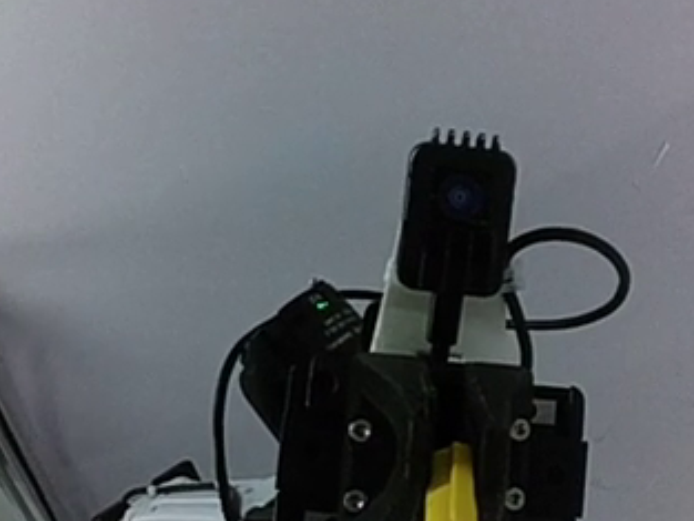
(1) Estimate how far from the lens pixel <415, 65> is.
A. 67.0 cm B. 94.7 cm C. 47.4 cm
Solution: A
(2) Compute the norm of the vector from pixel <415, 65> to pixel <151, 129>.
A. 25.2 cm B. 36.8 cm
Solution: A
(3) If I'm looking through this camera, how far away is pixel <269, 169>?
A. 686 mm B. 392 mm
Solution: A
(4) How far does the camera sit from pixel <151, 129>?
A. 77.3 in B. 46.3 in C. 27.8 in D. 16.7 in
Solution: C
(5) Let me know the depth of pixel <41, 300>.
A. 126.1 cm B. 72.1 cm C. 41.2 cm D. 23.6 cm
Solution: B
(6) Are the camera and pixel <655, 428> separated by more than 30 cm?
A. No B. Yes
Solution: B
